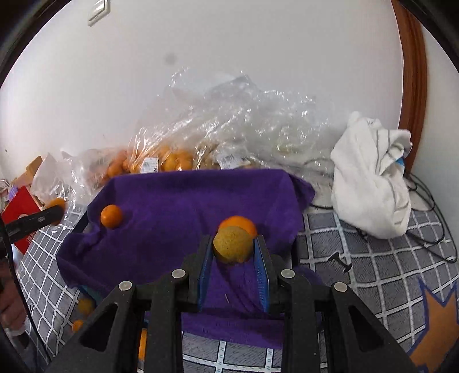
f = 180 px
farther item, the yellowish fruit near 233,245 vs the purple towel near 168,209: the purple towel
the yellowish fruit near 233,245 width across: 2.5 cm
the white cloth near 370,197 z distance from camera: 15.6 cm
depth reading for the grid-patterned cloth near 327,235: 18.9 cm
